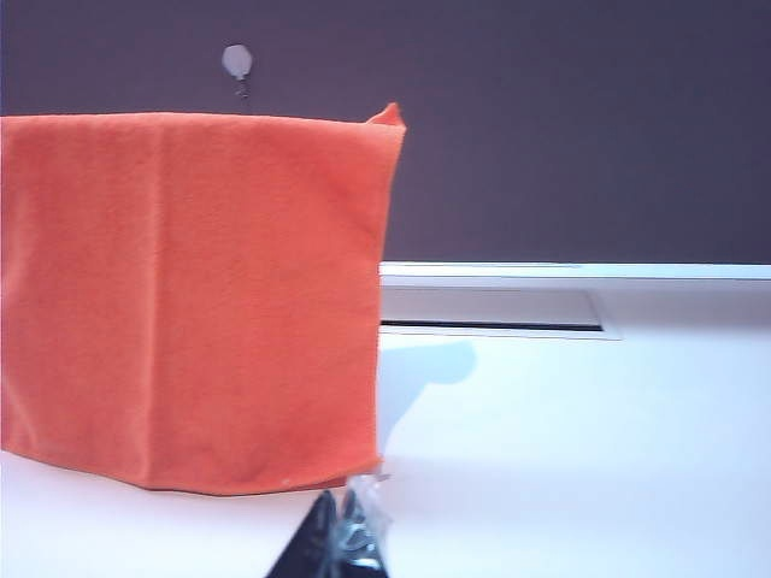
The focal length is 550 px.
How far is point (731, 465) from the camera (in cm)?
36.0
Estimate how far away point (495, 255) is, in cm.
64.4
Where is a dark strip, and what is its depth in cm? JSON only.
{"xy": [490, 325], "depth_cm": 54.9}
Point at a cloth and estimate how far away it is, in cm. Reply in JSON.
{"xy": [190, 255], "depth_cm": 34.5}
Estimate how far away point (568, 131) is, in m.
0.576
